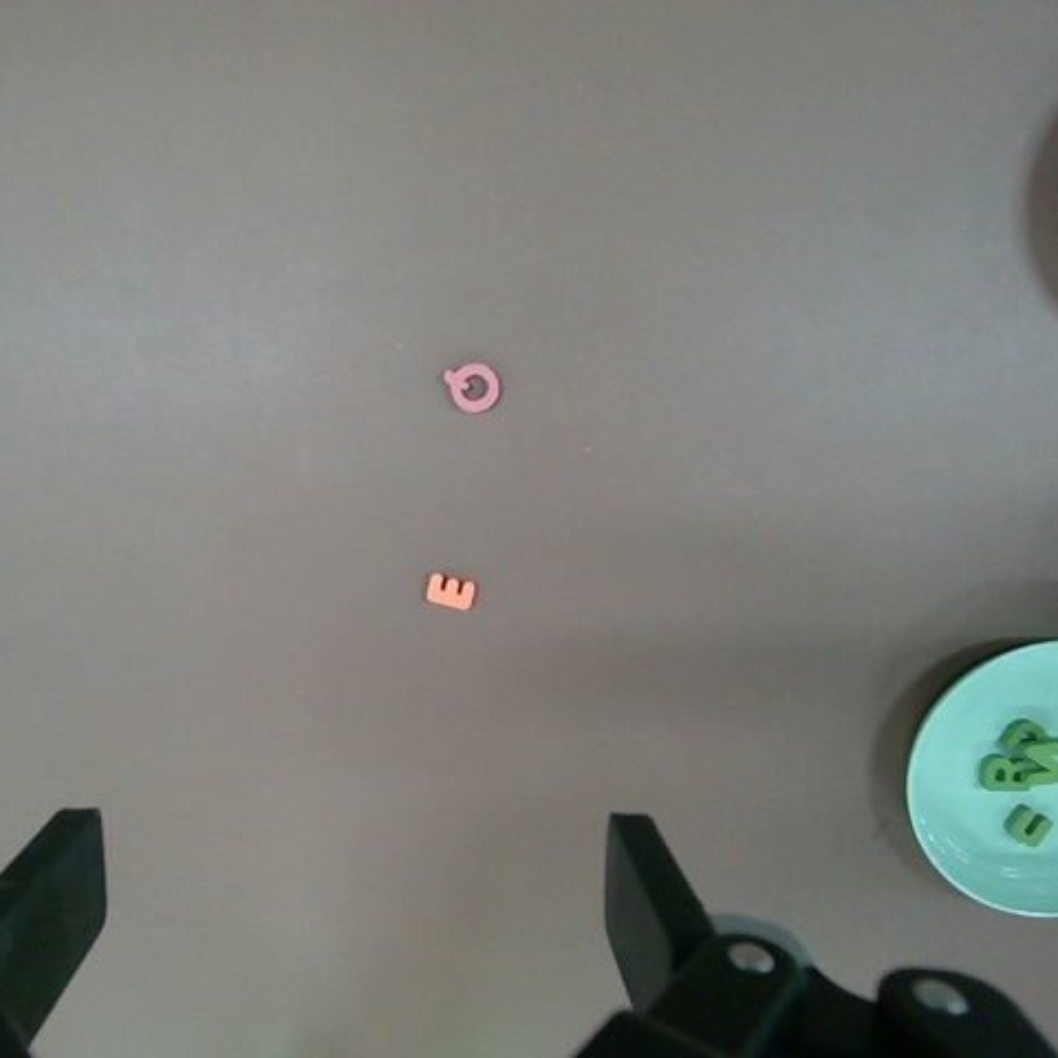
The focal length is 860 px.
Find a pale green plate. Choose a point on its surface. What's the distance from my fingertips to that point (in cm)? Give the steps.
Where the fingertips would meet: at (354, 861), depth ≈ 16.4 cm
Pale green plate: at (1050, 684), depth ≈ 59.2 cm
Ahead = object depth - fingertip depth = 59.2 - 16.4 = 42.8 cm
Right of the fingertips ≈ 45.9 cm
Down from the fingertips ≈ 4.0 cm
Distance = sqrt(ahead^2 + right^2 + down^2) = sqrt(42.8^2 + 45.9^2 + 4.0^2) = 62.9 cm
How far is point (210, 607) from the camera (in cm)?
62.5
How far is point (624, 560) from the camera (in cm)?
60.3
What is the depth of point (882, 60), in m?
0.550
